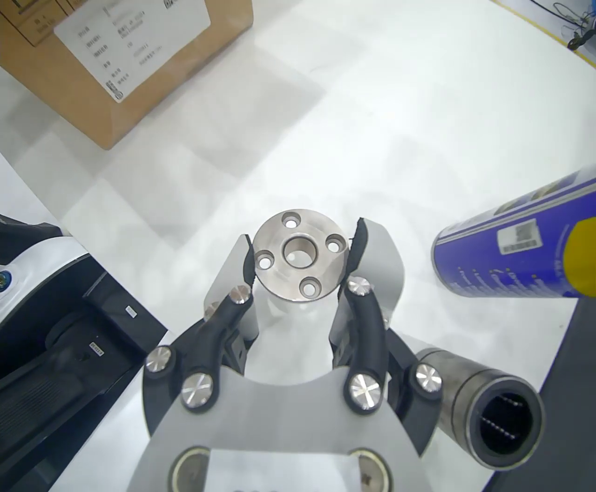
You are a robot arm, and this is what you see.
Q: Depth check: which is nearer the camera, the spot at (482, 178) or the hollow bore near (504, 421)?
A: That would be the hollow bore near (504, 421).
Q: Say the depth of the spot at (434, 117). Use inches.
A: About 8.8 in from the camera.
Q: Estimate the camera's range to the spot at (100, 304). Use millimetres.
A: 549 mm from the camera.
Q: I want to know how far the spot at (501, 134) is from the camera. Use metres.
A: Approximately 0.216 m.
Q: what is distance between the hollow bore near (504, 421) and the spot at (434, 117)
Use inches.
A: About 10.3 in.
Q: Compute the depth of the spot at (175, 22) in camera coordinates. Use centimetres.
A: Maybe 19.4 cm.
